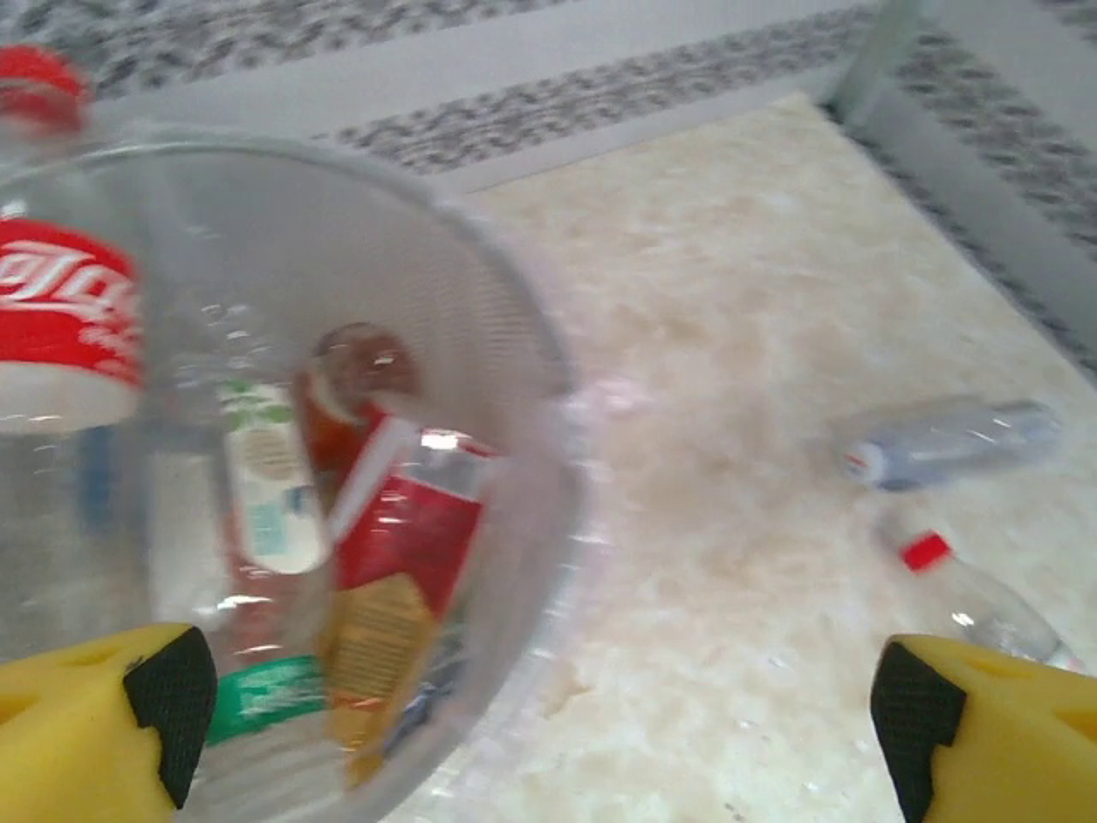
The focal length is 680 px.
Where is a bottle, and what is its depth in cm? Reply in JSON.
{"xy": [919, 446], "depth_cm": 52.1}
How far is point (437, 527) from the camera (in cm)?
26.3
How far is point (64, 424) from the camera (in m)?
0.201
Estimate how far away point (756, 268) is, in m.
0.649
